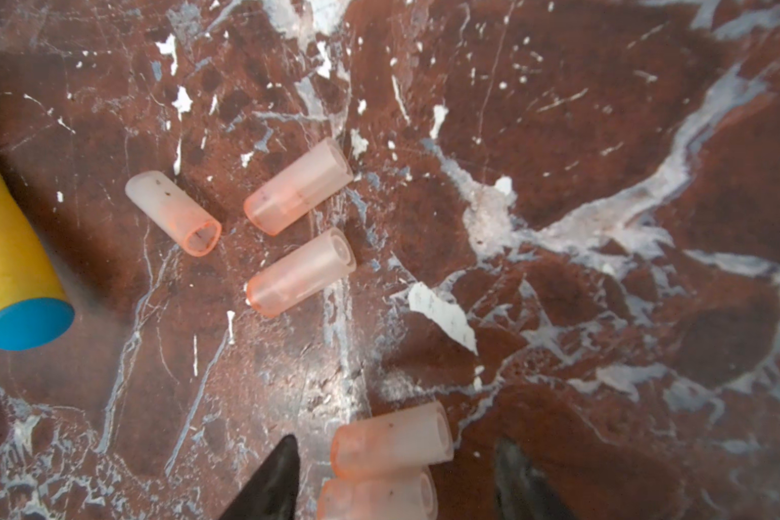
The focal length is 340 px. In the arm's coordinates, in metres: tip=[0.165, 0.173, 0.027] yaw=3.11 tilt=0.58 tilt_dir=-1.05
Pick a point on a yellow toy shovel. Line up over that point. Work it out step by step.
Yellow toy shovel: pixel (26, 313)
Spot straight below the gripper: (398, 435)
Error right in the picture ~ -0.140 m
Error up in the picture ~ 0.032 m
Picture right, in the arm's axes = (cos(yaw), sin(yaw)) = (cos(3.11), sin(3.11)) = (-1.000, 0.032)
Picture up, in the arm's axes = (-sin(yaw), cos(yaw)) = (-0.032, -1.000)
Move = error right * picture right + error up * picture up = -0.140 * (-1.000, 0.032) + 0.032 * (-0.032, -1.000) = (0.139, -0.036) m
Target = tip + move = (0.165, 0.173) + (0.139, -0.036) = (0.304, 0.137) m
Distance to move = sqrt(0.139**2 + (-0.036)**2) = 0.144 m
Lined up before the move (within 0.02 m)? 0.144 >= 0.02, so no
